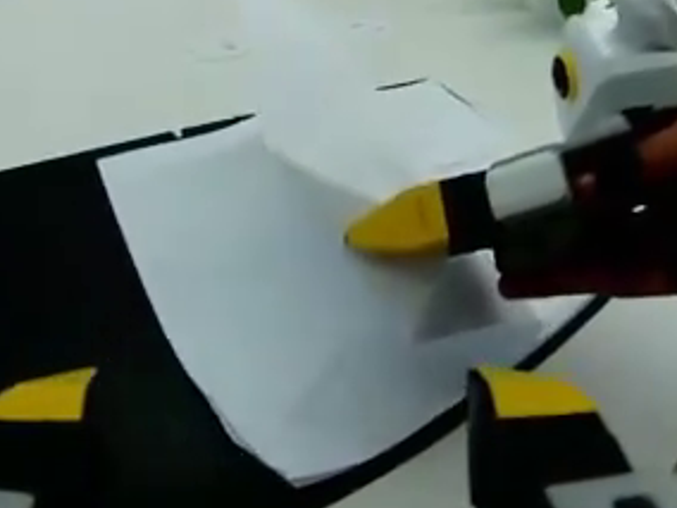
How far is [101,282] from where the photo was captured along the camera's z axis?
11.43 inches

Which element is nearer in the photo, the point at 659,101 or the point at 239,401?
the point at 659,101

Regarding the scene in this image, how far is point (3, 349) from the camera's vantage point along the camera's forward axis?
241 millimetres

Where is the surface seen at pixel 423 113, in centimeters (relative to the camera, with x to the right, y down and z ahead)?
(8.6, -13.7, 48.3)

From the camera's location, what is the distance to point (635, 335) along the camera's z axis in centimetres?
32.6

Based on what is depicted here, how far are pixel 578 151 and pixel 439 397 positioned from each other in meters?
0.15

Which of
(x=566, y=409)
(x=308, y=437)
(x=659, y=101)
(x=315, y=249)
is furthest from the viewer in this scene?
(x=315, y=249)

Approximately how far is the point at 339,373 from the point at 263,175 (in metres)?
0.18

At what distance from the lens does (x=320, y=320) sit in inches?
11.72

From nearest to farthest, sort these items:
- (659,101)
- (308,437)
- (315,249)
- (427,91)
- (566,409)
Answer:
(566,409) → (659,101) → (308,437) → (315,249) → (427,91)

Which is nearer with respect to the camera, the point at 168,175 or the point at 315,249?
the point at 315,249

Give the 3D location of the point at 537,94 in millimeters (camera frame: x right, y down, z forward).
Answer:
(260, -193, 587)

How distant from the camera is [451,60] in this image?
0.62m

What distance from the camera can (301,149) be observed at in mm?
409

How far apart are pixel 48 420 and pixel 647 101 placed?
23.8 cm

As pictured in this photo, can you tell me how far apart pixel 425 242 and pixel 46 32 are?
589 millimetres

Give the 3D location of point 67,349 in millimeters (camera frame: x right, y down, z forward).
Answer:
(-150, 61, 254)

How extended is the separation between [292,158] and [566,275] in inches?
9.85

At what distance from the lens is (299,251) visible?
33.4 centimetres

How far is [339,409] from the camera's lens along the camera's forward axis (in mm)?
260

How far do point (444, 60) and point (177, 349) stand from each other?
51.4cm

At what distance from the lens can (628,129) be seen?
7.18 inches

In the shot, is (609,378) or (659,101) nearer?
(659,101)
